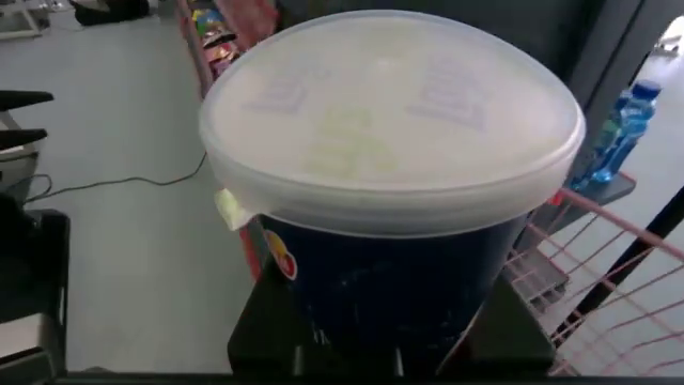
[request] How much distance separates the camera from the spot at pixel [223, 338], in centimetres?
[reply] From the viewpoint of this photo, the spot at pixel [223, 338] is 93.9 centimetres away.
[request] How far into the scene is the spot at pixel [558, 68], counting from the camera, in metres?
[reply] The spot at pixel [558, 68] is at a depth of 0.357 metres.
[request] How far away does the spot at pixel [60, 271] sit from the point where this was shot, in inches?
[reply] Relative to the camera, the spot at pixel [60, 271] sits at a depth of 20.4 inches.
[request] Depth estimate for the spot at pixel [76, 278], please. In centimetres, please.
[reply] The camera sees the spot at pixel [76, 278] at a depth of 110.3 centimetres.
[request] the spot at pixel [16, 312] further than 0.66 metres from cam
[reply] no
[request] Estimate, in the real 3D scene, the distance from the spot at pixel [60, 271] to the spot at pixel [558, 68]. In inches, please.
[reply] Measured point to point, the spot at pixel [60, 271] and the spot at pixel [558, 68] are 27.7 inches apart.
